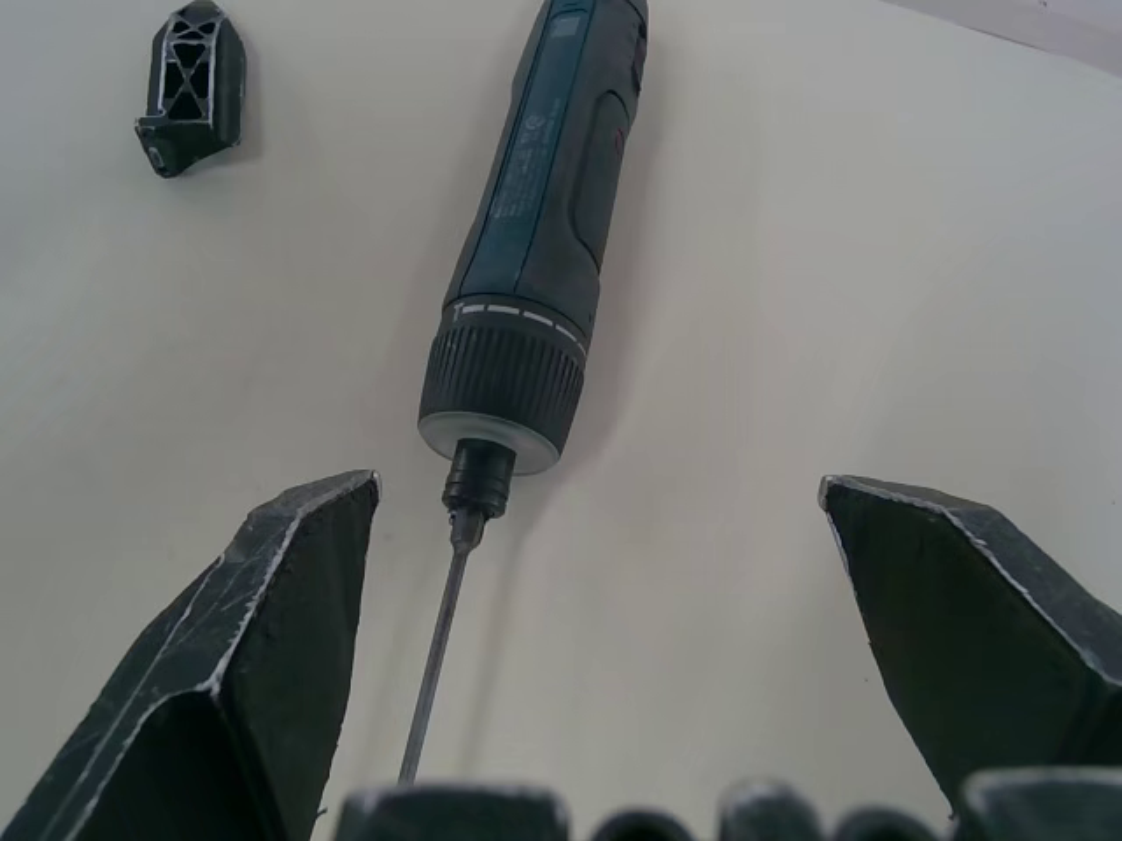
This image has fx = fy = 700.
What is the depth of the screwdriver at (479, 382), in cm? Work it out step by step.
Physical size ≈ 3.5 cm
Opposite edges: (426, 372), (577, 402)
Apparent size = √((577 - 426)² + (402 - 372)²) = 154 px
Depth = focal length · physical size / apparent size = 700 · 3.5 / 154 = 15.9 cm
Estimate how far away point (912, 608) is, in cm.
8.0
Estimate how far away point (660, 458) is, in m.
0.173
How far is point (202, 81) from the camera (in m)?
0.202
